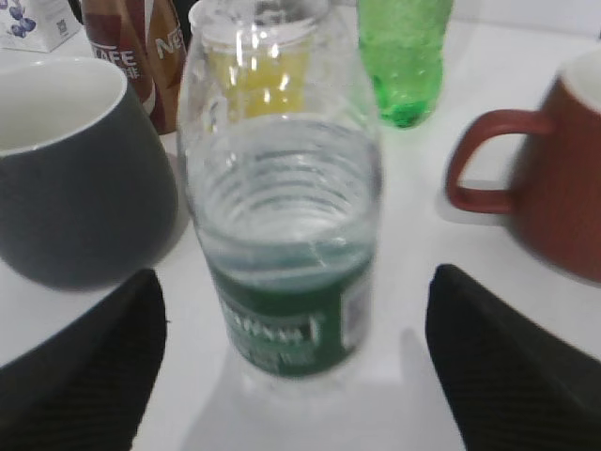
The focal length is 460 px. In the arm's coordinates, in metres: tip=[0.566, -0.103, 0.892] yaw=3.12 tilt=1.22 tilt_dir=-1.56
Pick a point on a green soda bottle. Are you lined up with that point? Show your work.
Green soda bottle: at (401, 32)
Where the gripper would land if it went straight down: (309, 367)
Error right in the image ≈ 0.057 m
Error up in the image ≈ 0.173 m
Image right, in the arm's axes = (cos(yaw), sin(yaw)) = (cos(3.12), sin(3.12)) = (-1.000, 0.022)
Image up, in the arm's axes = (-sin(yaw), cos(yaw)) = (-0.022, -1.000)
Move = error right × image right + error up × image up = 0.057 × (-1.000, 0.022) + 0.173 × (-0.022, -1.000) = (-0.061, -0.172) m
New position = tip + move = (0.566, -0.103) + (-0.061, -0.172) = (0.505, -0.275) m
Length of the move = √((-0.061)² + (-0.172)²) = 0.182 m
Lined up (within 0.02 m)? 0.182 ≥ 0.02, so no
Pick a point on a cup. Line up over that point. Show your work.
Cup: at (88, 194)
Where the gripper would land if it went straight down: (309, 367)
Error right in the image ≈ -0.079 m
Error up in the image ≈ 0.061 m
Image right, in the arm's axes = (cos(yaw), sin(yaw)) = (cos(3.12), sin(3.12)) = (-1.000, 0.022)
Image up, in the arm's axes = (-sin(yaw), cos(yaw)) = (-0.022, -1.000)
Move = error right × image right + error up × image up = -0.079 × (-1.000, 0.022) + 0.061 × (-0.022, -1.000) = (0.078, -0.063) m
New position = tip + move = (0.566, -0.103) + (0.078, -0.063) = (0.644, -0.166) m
Length of the move = √(0.078² + (-0.063)²) = 0.100 m
Already lined up (within 0.02 m)? 0.100 ≥ 0.02, so no
